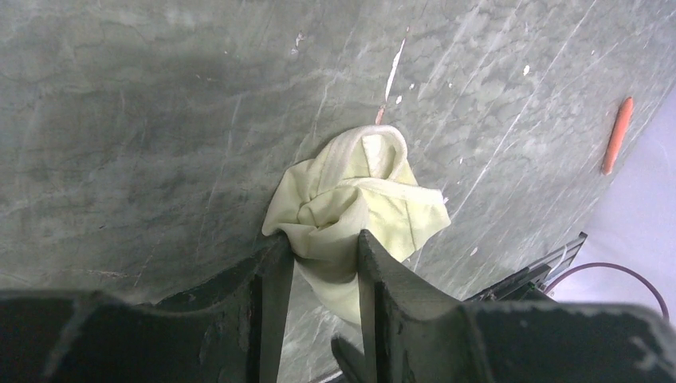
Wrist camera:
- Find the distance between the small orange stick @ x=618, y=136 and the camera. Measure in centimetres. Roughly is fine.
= 41
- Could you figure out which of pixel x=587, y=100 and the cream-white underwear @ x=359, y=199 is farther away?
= pixel x=587, y=100
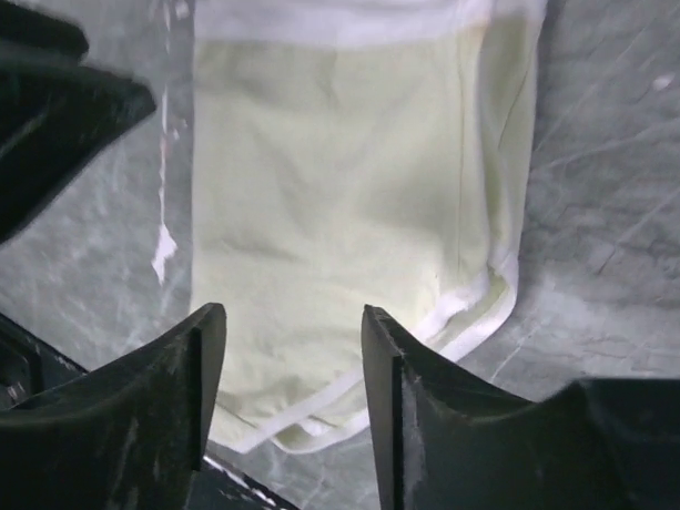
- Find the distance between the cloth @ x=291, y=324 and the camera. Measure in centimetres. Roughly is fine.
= 24
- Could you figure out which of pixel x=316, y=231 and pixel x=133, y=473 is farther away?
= pixel x=316, y=231
